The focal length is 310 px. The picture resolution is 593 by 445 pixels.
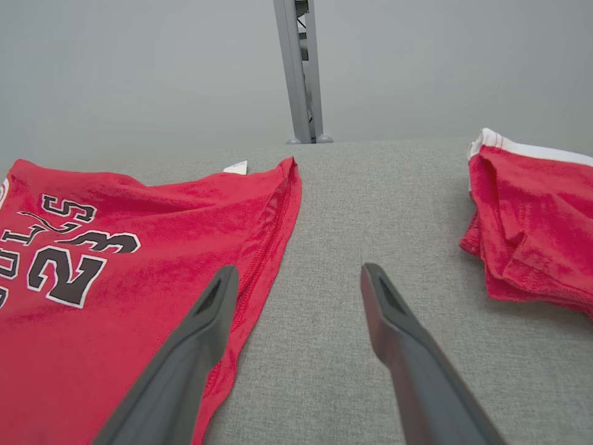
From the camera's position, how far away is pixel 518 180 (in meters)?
0.201

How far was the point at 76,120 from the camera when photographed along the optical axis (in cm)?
72.9

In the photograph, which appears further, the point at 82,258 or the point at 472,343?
the point at 82,258

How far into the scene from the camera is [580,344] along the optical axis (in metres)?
0.167

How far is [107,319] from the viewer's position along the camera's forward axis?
0.704 ft

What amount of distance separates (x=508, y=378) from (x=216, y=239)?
0.221m

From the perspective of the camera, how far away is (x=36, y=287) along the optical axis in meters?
0.244

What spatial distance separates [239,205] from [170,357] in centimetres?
22.1

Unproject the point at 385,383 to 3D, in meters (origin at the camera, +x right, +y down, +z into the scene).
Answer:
(0.049, 0.089, 0.168)

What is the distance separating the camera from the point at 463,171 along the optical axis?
12.29 inches

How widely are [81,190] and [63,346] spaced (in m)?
0.166

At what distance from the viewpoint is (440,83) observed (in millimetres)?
579

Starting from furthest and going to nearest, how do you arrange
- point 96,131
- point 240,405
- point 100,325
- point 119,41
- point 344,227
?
point 96,131 → point 119,41 → point 344,227 → point 100,325 → point 240,405

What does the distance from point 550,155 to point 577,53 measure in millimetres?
458

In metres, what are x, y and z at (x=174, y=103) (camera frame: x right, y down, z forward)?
(-0.272, -0.265, 0.674)

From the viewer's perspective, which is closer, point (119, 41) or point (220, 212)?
point (220, 212)

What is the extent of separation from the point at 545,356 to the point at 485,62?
0.560 m

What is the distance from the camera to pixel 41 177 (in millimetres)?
320

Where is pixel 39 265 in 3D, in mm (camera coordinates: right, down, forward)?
(-220, 37, 254)

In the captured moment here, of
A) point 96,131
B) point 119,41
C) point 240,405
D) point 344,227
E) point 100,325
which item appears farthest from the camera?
point 96,131

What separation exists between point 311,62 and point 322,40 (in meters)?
0.044

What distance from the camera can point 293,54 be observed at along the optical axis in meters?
0.586

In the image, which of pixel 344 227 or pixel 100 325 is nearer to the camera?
pixel 100 325
